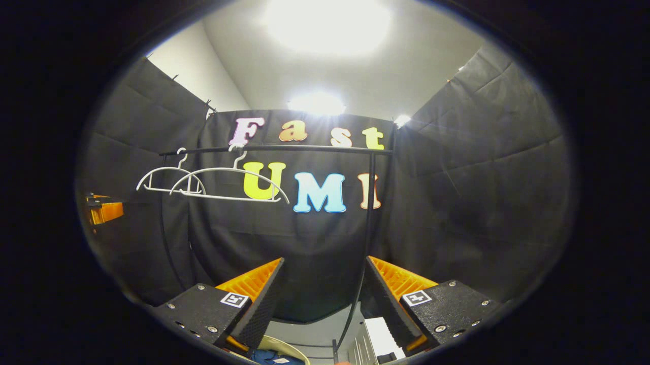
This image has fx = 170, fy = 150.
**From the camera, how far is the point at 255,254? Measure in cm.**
Approximately 94.0 centimeters

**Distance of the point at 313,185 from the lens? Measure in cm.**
Approximately 114.3 centimeters

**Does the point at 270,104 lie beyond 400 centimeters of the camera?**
No

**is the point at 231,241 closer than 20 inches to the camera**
No

